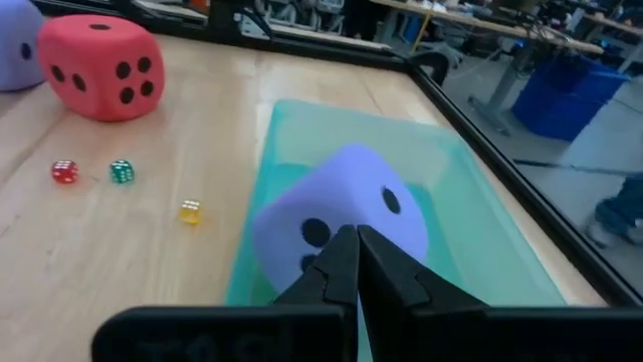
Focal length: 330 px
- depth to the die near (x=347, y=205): 0.16 m
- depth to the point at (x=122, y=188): 0.27 m
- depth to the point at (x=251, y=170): 0.33 m
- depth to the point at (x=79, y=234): 0.23 m
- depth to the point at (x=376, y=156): 0.21 m
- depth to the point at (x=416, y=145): 0.35 m
